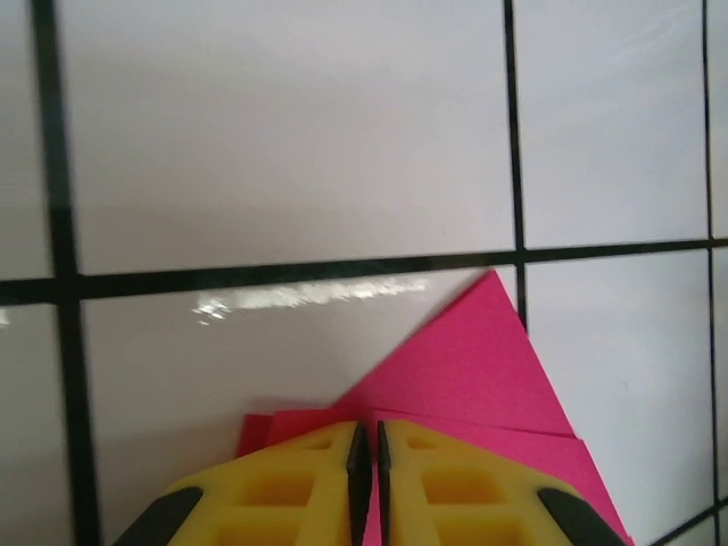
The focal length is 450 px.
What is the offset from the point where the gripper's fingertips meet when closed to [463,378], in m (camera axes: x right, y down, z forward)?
(0.023, -0.010, 0.014)

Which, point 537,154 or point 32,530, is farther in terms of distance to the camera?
point 537,154

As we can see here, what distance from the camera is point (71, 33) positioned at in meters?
0.070

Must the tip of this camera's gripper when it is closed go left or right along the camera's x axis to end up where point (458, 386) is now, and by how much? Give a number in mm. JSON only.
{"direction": "right", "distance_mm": 22}

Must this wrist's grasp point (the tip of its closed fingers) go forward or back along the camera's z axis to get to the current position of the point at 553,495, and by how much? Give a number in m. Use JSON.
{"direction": "back", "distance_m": 0.032}

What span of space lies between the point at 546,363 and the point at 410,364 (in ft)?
0.149

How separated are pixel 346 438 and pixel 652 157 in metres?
0.136

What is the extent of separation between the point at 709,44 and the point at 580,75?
7.6cm

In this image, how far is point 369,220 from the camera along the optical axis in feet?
0.314

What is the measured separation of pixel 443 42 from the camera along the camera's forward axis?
104mm

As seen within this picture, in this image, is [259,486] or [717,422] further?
[717,422]

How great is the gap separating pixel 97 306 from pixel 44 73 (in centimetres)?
3.7

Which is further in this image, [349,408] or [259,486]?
[349,408]

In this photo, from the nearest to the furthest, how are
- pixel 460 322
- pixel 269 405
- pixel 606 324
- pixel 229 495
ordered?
pixel 229 495 → pixel 269 405 → pixel 460 322 → pixel 606 324

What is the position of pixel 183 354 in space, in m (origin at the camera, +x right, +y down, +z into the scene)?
(-0.031, 0.014, 0.078)

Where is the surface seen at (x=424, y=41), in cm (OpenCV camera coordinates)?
(1.4, -5.3, 10.2)

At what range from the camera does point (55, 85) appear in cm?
6.9

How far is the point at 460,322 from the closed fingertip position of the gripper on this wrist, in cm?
3.5

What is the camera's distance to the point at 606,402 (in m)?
0.136

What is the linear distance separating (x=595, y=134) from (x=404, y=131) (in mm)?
68

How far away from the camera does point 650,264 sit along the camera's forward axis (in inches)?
5.75

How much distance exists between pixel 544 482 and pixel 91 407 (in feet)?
0.234

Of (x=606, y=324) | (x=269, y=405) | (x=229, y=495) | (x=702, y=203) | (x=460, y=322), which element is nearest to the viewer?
(x=229, y=495)

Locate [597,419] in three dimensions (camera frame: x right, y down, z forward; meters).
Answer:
(0.071, 0.043, 0.134)

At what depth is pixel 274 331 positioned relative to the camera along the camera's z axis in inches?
3.39

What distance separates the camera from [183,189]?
7.8cm

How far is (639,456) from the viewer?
144 millimetres
